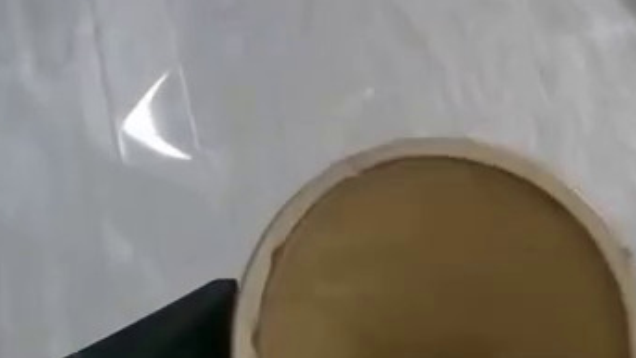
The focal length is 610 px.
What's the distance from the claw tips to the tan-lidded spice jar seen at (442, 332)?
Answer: 1.4 cm
